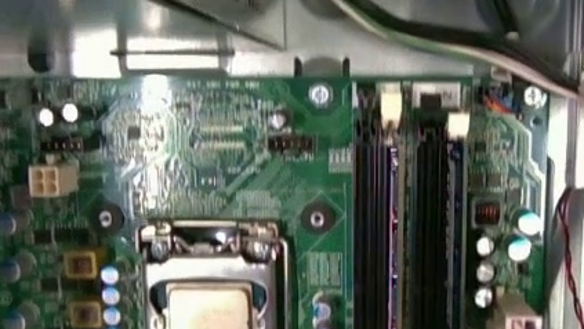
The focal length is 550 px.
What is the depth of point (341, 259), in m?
0.20
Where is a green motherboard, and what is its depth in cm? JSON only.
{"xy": [148, 260], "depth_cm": 19.1}
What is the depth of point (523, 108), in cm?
19.0
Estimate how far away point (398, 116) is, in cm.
17.4
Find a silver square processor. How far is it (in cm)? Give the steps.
Pixel: (209, 325)
Edges: (167, 328), (253, 328)
Size in pixels = 253 - 167 = 86 px
Physical size: about 3.0 cm
Depth = focal length * physical size / size in pixels = 550 * 3.0 / 86 = 19.2 cm
